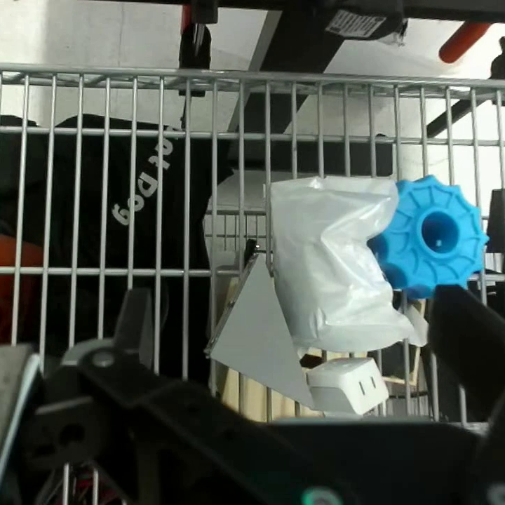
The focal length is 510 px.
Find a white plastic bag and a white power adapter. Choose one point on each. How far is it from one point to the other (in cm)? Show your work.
White plastic bag: pixel (334, 264), depth ~ 32.6 cm
White power adapter: pixel (348, 385), depth ~ 33.0 cm
Offset in the image plane ~ 7.9 cm
Depth offset = 33.0 - 32.6 = 0.4 cm
Total distance = sqrt(offset in the image plane**2 + depth offset**2) = sqrt(7.9**2 + 0.4**2) = 7.9 cm
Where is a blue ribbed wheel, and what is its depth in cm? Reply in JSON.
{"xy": [435, 236], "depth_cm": 35.7}
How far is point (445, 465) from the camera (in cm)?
8.4
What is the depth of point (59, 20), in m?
1.106
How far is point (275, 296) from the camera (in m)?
0.335
